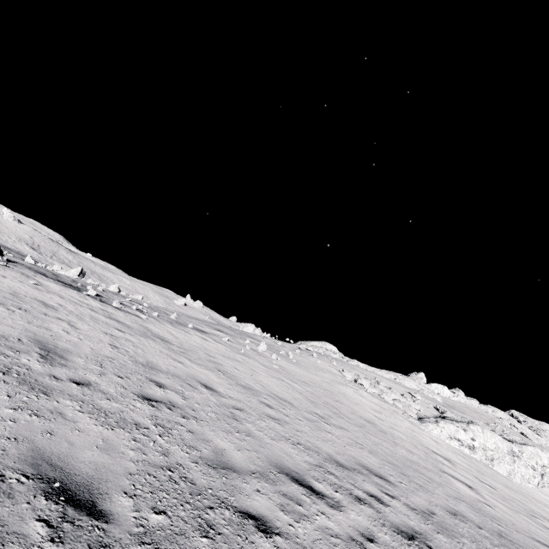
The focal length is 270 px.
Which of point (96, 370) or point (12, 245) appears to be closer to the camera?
point (96, 370)

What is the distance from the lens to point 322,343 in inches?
1565

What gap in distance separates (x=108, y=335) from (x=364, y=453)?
9410 mm

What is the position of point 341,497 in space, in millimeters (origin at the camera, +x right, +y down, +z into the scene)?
(1374, 4560, 5602)

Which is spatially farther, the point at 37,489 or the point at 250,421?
the point at 250,421

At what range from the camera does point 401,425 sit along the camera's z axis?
17.9 meters

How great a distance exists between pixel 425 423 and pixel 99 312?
22222mm

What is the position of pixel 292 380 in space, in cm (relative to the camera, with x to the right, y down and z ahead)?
(98, 593, 1537)

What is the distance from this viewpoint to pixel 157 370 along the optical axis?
307 inches

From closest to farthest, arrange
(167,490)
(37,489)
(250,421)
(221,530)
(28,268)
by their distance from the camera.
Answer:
(37,489) < (221,530) < (167,490) < (250,421) < (28,268)

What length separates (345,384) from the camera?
21.2 metres

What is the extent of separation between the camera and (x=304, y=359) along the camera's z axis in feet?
78.1

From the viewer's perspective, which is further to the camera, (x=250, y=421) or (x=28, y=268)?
(x=28, y=268)

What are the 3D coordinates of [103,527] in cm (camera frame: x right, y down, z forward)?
(-163, 242, 262)

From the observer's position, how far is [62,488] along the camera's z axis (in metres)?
2.81

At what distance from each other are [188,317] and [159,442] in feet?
60.4

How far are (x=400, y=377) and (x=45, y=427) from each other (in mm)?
41183

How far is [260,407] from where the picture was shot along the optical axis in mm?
8945

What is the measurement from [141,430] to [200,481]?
1356mm

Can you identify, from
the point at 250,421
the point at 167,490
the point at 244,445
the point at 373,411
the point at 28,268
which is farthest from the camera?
the point at 373,411

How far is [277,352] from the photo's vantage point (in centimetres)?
2222

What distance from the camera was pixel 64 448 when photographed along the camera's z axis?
11.1ft

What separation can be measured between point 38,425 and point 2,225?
82302mm
